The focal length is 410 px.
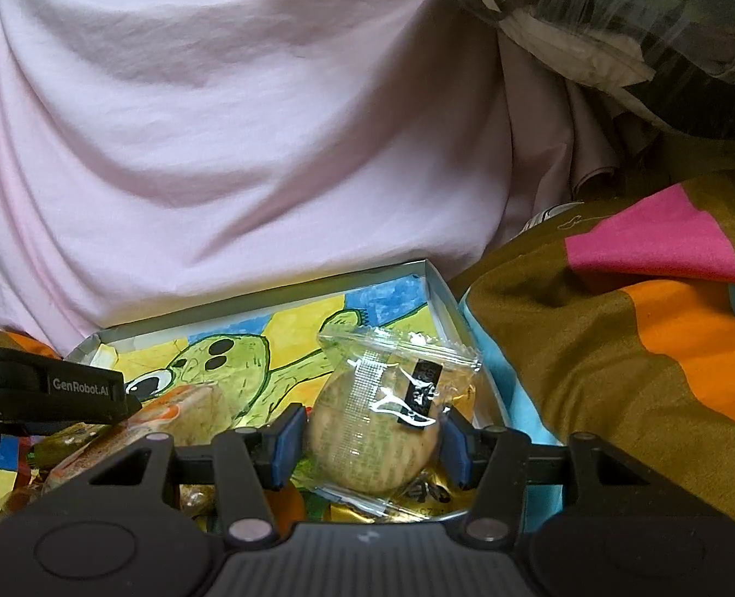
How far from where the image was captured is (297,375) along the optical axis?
27.4cm

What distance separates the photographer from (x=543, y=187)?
334 millimetres

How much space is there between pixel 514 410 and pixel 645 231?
12.2cm

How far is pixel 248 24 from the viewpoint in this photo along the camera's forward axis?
1.120 feet

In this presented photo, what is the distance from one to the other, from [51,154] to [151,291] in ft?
0.805

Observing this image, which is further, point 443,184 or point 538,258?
point 443,184

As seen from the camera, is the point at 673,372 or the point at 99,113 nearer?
the point at 673,372

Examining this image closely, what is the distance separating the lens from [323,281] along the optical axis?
34.4cm

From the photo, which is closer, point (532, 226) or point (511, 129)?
point (532, 226)

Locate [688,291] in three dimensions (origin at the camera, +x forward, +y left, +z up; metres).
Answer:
(0.150, -0.154, 0.005)

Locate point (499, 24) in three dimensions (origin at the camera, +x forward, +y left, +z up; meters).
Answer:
(0.269, -0.109, 0.232)

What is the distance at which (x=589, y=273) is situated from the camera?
180mm

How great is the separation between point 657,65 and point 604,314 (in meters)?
0.183

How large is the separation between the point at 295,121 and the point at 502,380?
29.7 cm

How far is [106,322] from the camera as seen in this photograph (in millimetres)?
349

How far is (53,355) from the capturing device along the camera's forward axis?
32.8 cm

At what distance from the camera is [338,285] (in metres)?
0.345
